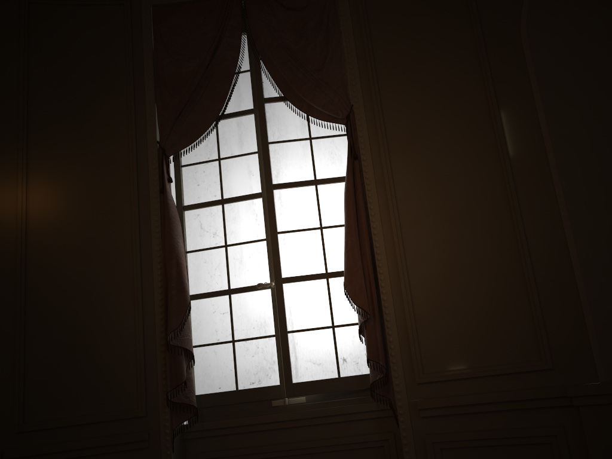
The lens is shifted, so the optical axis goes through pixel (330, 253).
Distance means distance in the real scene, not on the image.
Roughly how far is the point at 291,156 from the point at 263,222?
47cm

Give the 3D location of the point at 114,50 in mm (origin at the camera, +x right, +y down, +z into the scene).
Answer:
(-1468, -1383, 3603)

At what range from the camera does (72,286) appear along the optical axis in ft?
10.5

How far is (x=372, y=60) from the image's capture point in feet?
10.7

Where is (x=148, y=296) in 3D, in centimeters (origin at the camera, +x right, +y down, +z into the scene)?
(-111, 26, 323)

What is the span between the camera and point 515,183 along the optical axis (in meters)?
2.76

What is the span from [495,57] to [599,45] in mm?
595

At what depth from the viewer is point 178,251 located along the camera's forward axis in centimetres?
319

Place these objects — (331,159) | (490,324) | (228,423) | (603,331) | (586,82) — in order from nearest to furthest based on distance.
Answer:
1. (603,331)
2. (490,324)
3. (586,82)
4. (228,423)
5. (331,159)

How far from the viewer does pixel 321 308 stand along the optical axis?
326 centimetres

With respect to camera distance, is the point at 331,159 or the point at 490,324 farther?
the point at 331,159

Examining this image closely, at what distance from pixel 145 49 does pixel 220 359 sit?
2.16m

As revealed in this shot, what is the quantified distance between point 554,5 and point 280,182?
1885 millimetres

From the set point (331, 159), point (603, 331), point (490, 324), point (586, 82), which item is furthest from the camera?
point (331, 159)

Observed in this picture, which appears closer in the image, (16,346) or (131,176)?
(16,346)

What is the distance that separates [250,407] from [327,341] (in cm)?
63

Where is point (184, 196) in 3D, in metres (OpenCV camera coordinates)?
(-1.01, -0.39, 3.65)

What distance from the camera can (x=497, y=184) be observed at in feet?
9.22

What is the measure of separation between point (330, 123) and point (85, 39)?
1.77 meters

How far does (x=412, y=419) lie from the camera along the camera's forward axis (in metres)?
2.84

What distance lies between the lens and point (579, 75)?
2921 millimetres

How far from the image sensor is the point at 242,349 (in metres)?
3.36

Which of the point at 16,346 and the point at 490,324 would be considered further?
the point at 16,346
